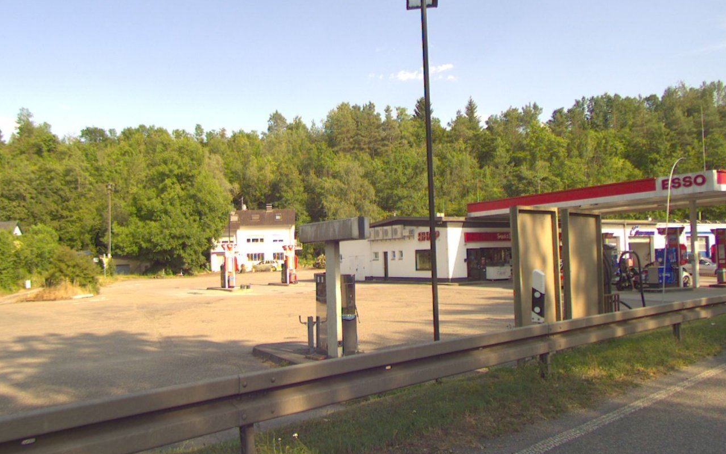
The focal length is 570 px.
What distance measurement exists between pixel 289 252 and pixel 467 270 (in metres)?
14.2

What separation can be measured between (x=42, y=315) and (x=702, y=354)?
66.2ft

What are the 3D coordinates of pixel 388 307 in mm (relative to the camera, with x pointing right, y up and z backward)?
(939, -2956, -21852)

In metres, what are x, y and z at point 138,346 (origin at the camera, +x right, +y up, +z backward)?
(-5.13, -2.63, -12.35)

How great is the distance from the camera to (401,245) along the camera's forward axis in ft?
141

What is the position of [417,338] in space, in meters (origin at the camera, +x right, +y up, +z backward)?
(1.22, -2.45, -13.06)

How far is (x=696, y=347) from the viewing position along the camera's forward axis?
8543 millimetres

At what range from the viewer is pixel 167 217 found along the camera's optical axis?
6395 centimetres

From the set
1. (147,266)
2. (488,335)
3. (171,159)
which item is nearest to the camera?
(488,335)

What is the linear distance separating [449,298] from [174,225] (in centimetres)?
4690

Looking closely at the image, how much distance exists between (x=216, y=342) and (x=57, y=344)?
3.84 m

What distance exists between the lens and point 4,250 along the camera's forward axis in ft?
133

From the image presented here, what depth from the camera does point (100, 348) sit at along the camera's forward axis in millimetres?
12053

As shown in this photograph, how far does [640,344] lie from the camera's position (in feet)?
29.0

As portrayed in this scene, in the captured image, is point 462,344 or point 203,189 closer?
point 462,344

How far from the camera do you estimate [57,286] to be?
110 ft

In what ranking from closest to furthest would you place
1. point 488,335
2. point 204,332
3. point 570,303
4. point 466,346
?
point 570,303
point 466,346
point 488,335
point 204,332

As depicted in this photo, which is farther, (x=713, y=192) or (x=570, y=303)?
(x=713, y=192)

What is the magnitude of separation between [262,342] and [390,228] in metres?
30.9

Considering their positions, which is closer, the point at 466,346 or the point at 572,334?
the point at 572,334

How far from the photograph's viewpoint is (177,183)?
6770 centimetres

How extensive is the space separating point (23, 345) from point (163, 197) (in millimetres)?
55869

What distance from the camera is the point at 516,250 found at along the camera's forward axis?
795cm
